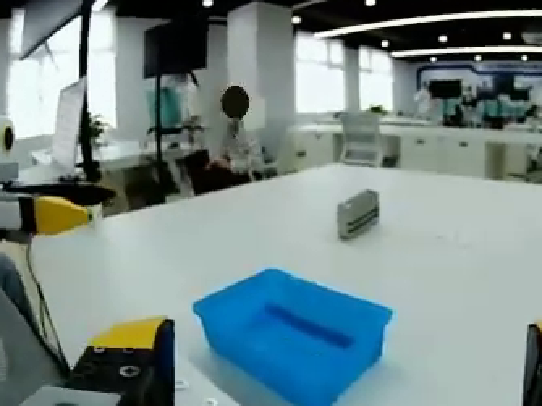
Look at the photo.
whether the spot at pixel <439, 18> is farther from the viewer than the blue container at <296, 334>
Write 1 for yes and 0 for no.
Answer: 1
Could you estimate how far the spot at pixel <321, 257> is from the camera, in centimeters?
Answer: 55.5 centimeters
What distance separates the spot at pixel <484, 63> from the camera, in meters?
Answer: 4.506 meters
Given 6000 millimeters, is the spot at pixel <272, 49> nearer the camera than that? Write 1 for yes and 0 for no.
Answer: 1
